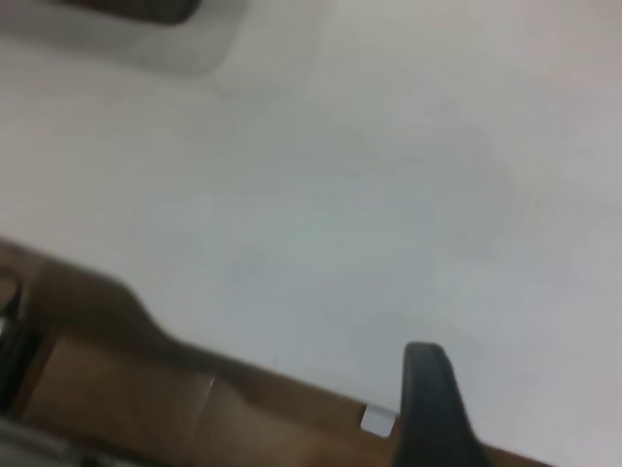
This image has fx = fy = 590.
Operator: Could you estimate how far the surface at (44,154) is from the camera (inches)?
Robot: 16.9
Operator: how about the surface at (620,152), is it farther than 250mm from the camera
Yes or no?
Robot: Yes
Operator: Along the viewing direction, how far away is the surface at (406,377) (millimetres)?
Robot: 114
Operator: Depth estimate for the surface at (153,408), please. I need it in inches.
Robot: 49.9
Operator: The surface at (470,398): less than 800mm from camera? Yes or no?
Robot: Yes
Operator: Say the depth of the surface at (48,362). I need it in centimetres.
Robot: 128.1
